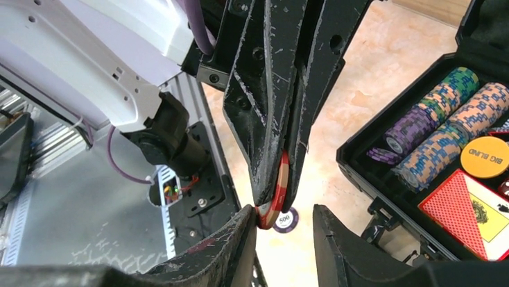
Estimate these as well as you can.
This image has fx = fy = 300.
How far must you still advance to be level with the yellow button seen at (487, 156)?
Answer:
about 137 millimetres
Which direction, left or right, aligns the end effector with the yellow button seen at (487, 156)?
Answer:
right
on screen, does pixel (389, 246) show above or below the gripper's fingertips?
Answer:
below
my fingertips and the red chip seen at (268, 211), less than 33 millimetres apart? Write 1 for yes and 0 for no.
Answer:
1
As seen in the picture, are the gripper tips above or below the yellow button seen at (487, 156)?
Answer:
below
